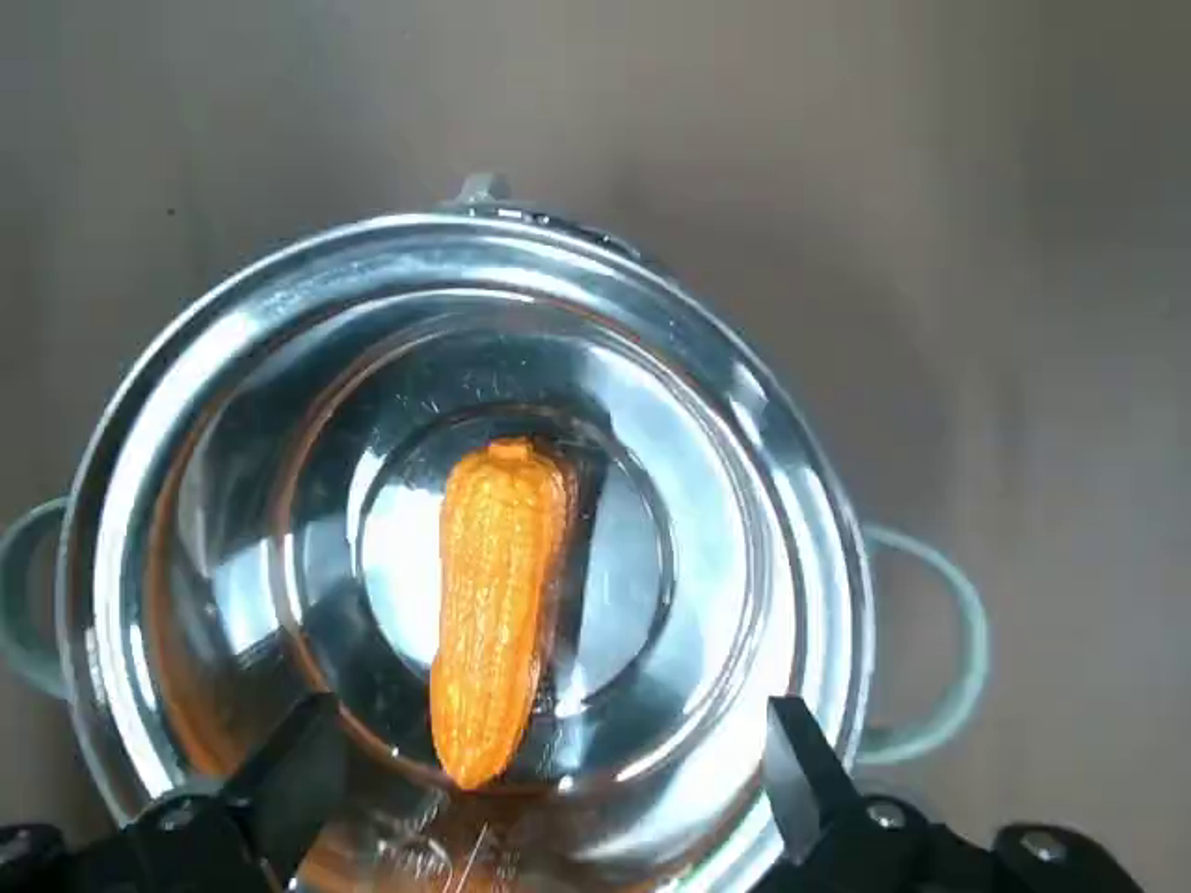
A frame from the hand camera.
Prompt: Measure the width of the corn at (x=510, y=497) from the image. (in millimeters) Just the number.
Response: 39

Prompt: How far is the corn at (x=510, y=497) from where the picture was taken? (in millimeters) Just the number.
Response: 248

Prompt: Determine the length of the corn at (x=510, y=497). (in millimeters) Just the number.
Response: 132

